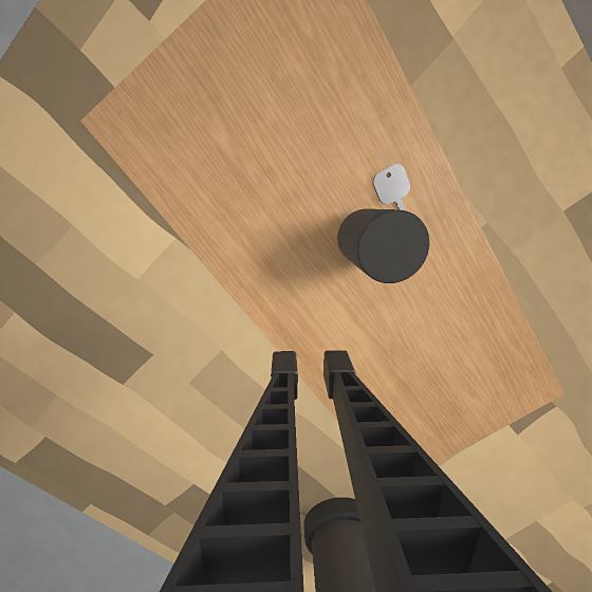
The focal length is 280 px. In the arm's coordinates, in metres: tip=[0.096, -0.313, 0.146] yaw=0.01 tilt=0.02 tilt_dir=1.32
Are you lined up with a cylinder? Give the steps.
Cylinder: pixel (385, 243)
Spot straight below the gripper: (295, 279)
Error right in the image ≈ 0.054 m
Error up in the image ≈ 0.042 m
Image right, in the arm's axes = (cos(yaw), sin(yaw)) = (cos(0.01), sin(0.01)) = (1.000, 0.010)
Image up, in the arm's axes = (-sin(yaw), cos(yaw)) = (-0.010, 1.000)
Move = error right · image right + error up · image up = 0.054 · (1.000, 0.010) + 0.042 · (-0.010, 1.000) = (0.054, 0.043) m
New position = tip + move = (0.096, -0.313) + (0.054, 0.043) = (0.150, -0.270) m
Distance to move = √(0.054² + 0.043²) = 0.069 m
Lined up (within 0.02 m)? 0.069 ≥ 0.02, so no
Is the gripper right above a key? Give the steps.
Key: pixel (392, 185)
Spot straight below the gripper: (295, 279)
Error right in the image ≈ 0.082 m
Error up in the image ≈ 0.082 m
Image right, in the arm's axes = (cos(yaw), sin(yaw)) = (cos(0.01), sin(0.01)) = (1.000, 0.010)
Image up, in the arm's axes = (-sin(yaw), cos(yaw)) = (-0.010, 1.000)
Move = error right · image right + error up · image up = 0.082 · (1.000, 0.010) + 0.082 · (-0.010, 1.000) = (0.081, 0.083) m
New position = tip + move = (0.096, -0.313) + (0.081, 0.083) = (0.177, -0.230) m
Distance to move = √(0.081² + 0.083²) = 0.116 m
Lined up (within 0.02 m)? 0.116 ≥ 0.02, so no
